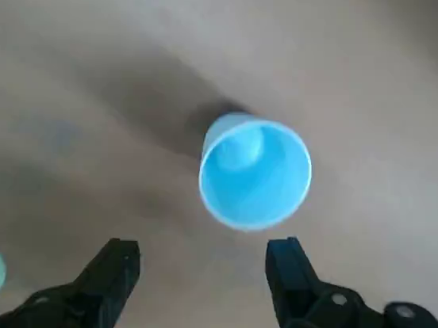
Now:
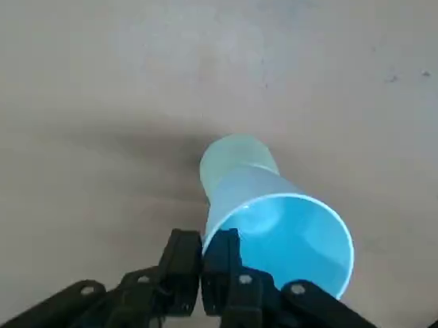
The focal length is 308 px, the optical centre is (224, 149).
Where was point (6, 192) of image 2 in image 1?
out of view
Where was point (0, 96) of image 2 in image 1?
out of view
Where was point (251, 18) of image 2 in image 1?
[6, 130]
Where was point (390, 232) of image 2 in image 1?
out of view
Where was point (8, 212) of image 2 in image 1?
out of view
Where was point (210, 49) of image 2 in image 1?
out of view
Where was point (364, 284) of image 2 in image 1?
out of view
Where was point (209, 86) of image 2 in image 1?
out of view
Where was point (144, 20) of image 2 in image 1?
out of view
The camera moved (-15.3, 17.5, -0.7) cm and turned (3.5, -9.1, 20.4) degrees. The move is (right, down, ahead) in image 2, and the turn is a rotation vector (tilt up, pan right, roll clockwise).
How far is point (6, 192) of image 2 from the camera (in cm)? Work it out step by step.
In image 1: out of view, so can't triangulate
Depth ≈ 29.3 cm
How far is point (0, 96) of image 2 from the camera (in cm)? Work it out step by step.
In image 1: out of view, so can't triangulate
Depth ≈ 27.5 cm
